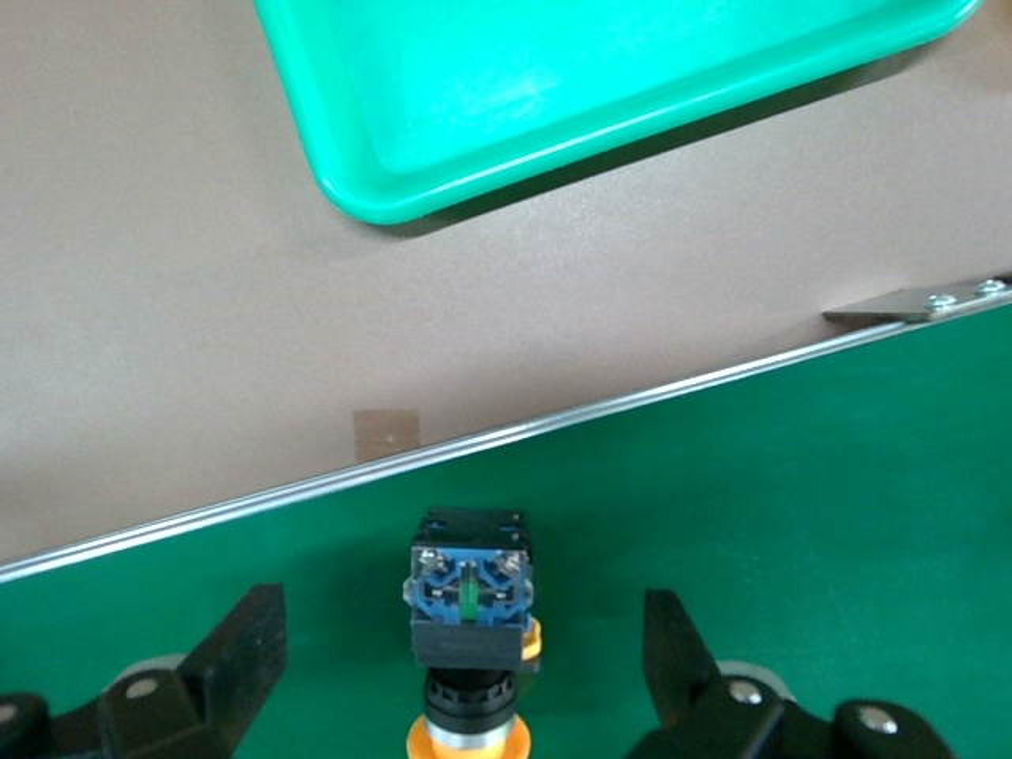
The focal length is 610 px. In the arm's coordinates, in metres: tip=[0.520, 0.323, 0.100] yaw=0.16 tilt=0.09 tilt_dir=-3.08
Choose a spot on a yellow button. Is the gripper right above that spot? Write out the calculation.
Yellow button: pixel (472, 625)
Where the gripper would land: (469, 604)
Gap right in the picture ≈ 0.003 m
Gap up in the picture ≈ 0.002 m
Picture right, in the arm's axes = (cos(yaw), sin(yaw)) = (cos(0.16), sin(0.16)) = (0.987, 0.159)
Picture up, in the arm's axes = (-sin(yaw), cos(yaw)) = (-0.159, 0.987)
Move = gap right · picture right + gap up · picture up = 0.003 · (0.987, 0.159) + 0.002 · (-0.159, 0.987) = (0.003, 0.002) m
New position = tip + move = (0.520, 0.323) + (0.003, 0.002) = (0.523, 0.325) m
Length of the move = √(0.003² + 0.002²) = 0.004 m
Lined up (within 0.02 m)? 0.004 < 0.02, so yes
